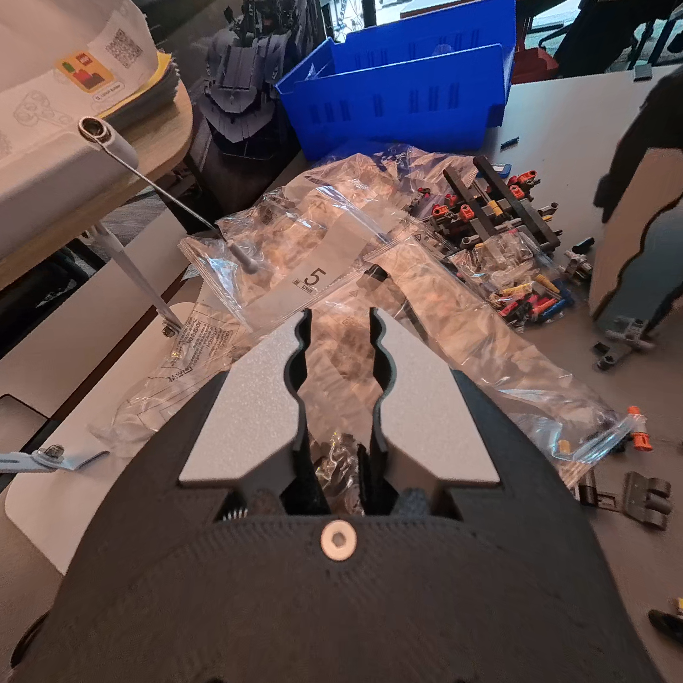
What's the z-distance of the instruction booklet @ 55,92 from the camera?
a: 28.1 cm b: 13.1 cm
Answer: b
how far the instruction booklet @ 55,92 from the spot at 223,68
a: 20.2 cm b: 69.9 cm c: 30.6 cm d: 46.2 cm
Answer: c
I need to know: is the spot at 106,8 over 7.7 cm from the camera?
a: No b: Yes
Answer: b
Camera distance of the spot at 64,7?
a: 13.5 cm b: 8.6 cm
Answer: a
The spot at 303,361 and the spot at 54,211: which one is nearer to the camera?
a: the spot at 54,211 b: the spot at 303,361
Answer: b
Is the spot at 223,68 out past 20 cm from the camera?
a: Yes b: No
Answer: a
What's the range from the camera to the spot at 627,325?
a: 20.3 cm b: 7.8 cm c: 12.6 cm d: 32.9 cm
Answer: a
